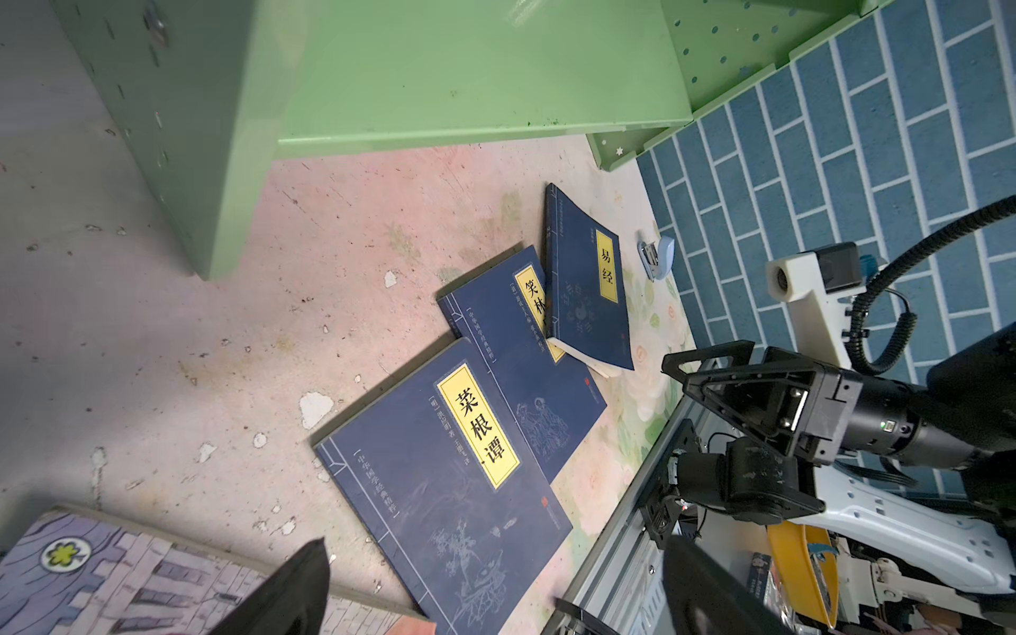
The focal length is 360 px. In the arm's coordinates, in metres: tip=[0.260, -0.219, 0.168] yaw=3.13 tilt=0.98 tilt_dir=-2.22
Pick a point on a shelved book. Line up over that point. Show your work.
Shelved book: pixel (432, 464)
Spot straight below the gripper: (310, 499)
Gap right in the image ≈ 0.074 m
Gap up in the image ≈ 0.017 m
Image right, in the arm's axes = (cos(yaw), sin(yaw)) = (cos(3.13), sin(3.13)) = (-1.000, 0.012)
Image up, in the arm's axes = (-sin(yaw), cos(yaw)) = (-0.012, -1.000)
Move = gap right × image right + gap up × image up = 0.074 × (-1.000, 0.012) + 0.017 × (-0.012, -1.000) = (-0.074, -0.016) m
Goal = tip + move = (0.260, -0.219) + (-0.074, -0.016) = (0.186, -0.235) m
Distance to move = √((-0.074)² + (-0.016)²) = 0.076 m
Lined up already (within 0.02 m)? 0.076 ≥ 0.02, so no
